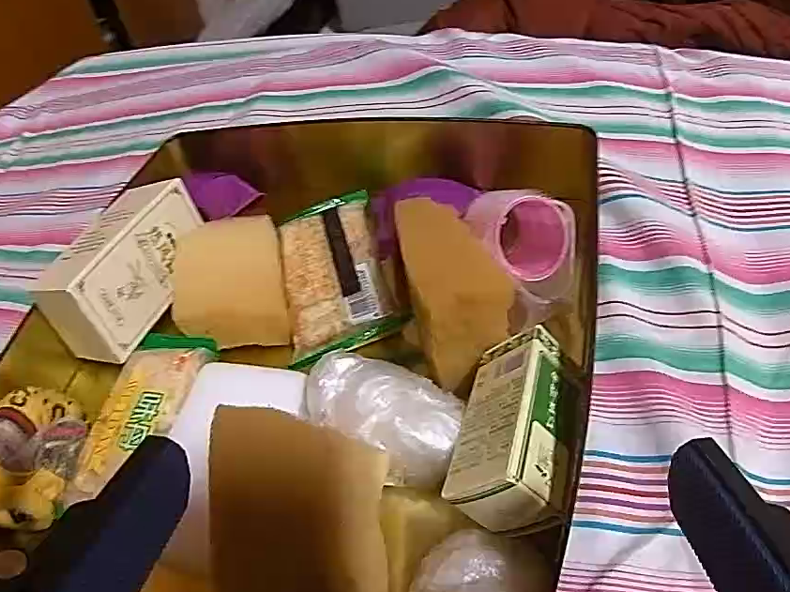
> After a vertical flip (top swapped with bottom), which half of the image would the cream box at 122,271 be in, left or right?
left
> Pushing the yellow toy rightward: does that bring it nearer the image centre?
yes
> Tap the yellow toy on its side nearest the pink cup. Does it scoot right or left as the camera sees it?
left
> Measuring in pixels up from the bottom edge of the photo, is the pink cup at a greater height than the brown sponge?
yes
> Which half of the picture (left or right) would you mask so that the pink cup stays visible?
left
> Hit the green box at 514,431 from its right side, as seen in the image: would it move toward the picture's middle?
yes
